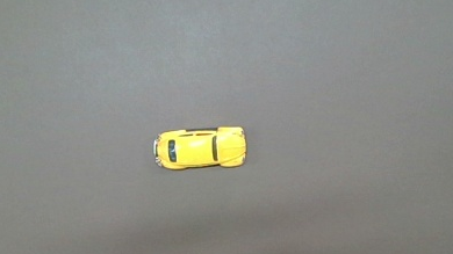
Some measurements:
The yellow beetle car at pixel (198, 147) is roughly 4.5 cm across.
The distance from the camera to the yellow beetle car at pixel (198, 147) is 52.3 cm.
